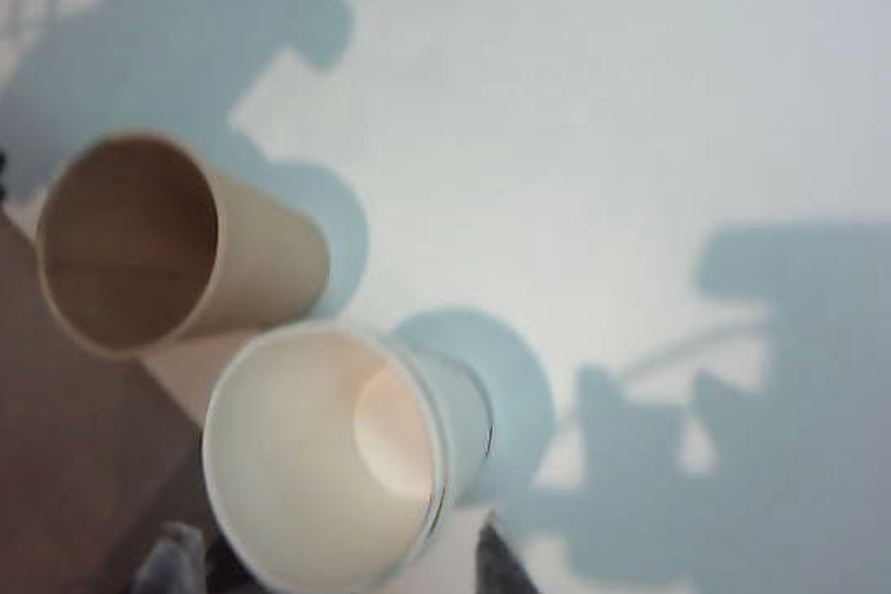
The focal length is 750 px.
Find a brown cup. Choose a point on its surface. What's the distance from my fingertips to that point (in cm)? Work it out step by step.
Where the fingertips would meet: at (342, 530), depth ~ 9.6 cm
Brown cup: at (160, 250), depth ~ 30.7 cm
Forward = object depth - fingertip depth = 30.7 - 9.6 = 21.1 cm
Right of the fingertips ~ -9.4 cm
Down from the fingertips ~ -3.3 cm
Total distance = sqrt(forward**2 + right**2 + down**2) = sqrt(21.1**2 + (-9.4)**2 + (-3.3)**2) = 23.3 cm
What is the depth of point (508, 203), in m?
0.301
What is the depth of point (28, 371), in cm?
136.7
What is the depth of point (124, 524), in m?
1.257
